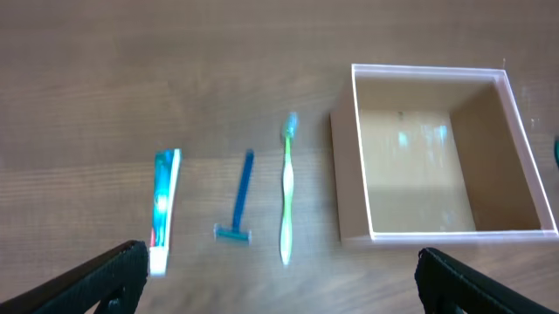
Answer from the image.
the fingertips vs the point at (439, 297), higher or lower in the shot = higher
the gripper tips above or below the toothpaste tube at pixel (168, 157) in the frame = below
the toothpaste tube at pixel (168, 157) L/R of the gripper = left
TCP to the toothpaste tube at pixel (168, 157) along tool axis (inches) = 10.0
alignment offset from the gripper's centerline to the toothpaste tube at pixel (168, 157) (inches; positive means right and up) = (-5.6, -3.4)
